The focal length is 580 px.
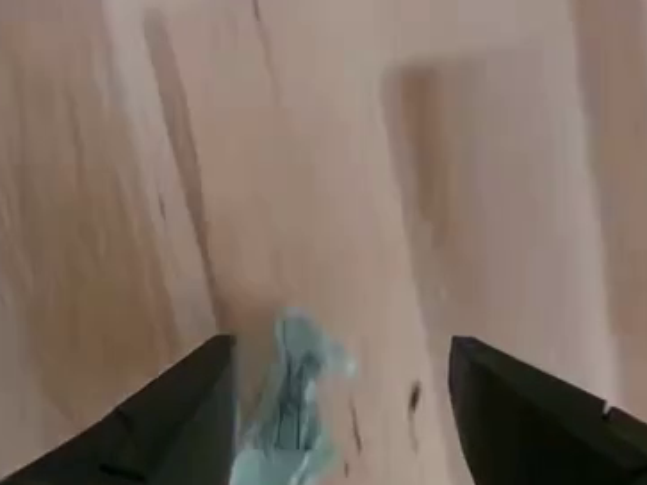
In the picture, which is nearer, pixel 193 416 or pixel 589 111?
pixel 193 416

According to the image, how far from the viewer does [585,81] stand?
0.124 metres

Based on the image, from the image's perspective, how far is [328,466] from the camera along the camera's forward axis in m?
0.136

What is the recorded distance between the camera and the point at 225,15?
116mm

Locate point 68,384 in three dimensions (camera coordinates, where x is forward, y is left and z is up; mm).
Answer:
(127, 58, -32)

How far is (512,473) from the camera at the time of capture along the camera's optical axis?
8.1cm

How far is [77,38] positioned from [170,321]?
0.062 meters

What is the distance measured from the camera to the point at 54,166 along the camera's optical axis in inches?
4.68

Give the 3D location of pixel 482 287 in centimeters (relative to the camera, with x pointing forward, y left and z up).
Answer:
(13.0, -3.5, -1.0)

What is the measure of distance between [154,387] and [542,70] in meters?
0.099

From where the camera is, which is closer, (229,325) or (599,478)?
(599,478)

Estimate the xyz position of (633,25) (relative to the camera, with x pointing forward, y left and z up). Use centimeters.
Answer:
(12.3, -6.4, 4.4)

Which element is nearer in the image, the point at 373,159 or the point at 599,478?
the point at 599,478

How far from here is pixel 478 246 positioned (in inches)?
5.07

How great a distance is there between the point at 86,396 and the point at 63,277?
0.092ft

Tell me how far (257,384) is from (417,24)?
8.4 cm

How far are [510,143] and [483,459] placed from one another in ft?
0.218

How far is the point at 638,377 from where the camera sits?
0.137m

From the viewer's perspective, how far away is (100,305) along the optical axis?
0.125 m

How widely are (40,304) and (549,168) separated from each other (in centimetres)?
11.5

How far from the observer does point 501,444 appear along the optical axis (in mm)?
85
